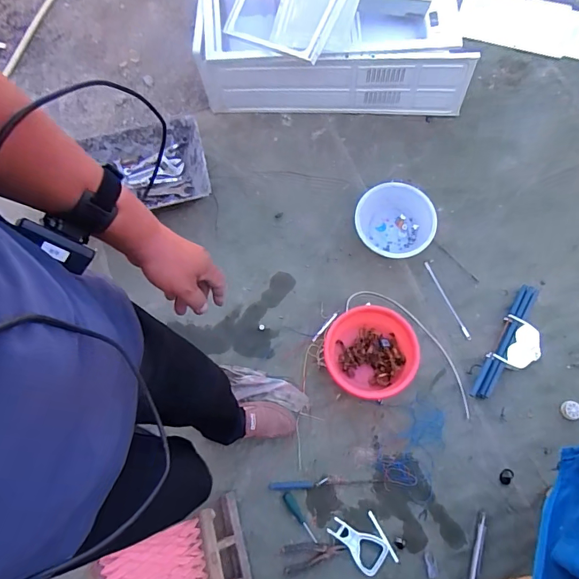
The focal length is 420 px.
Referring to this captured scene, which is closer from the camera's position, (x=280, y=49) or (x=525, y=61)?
(x=280, y=49)

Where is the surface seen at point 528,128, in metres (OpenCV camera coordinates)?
(0.804, -0.535, 1.379)

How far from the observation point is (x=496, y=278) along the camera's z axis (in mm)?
1281

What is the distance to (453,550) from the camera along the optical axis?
1026mm

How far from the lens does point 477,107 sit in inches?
57.32

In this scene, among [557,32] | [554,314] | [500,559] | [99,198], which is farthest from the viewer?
[557,32]

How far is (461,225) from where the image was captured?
4.474ft

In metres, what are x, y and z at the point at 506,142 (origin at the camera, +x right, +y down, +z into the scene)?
(0.739, -0.494, 1.397)

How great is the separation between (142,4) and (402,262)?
63.05 inches

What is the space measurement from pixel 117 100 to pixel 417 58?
1150mm

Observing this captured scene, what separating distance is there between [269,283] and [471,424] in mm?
739

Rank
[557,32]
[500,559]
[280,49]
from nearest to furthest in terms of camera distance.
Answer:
[500,559]
[280,49]
[557,32]

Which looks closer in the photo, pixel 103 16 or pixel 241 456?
pixel 241 456

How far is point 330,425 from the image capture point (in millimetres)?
1174

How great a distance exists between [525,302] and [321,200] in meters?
0.73

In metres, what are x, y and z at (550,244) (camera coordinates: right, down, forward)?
(0.813, -0.137, 1.257)

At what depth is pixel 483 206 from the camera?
135.4cm

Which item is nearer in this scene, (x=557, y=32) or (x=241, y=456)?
(x=241, y=456)

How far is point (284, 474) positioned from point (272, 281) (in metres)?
0.58

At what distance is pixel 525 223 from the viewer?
1.30 metres

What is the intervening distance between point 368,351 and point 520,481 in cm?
53.5

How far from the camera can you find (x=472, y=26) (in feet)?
5.02

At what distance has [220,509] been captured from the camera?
1123 mm
